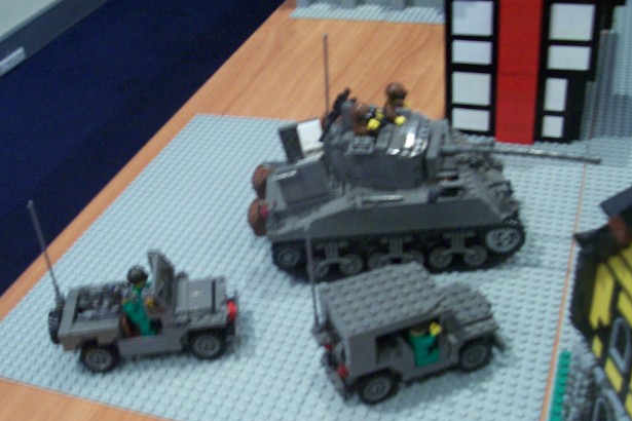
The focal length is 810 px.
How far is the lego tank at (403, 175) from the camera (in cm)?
59.6
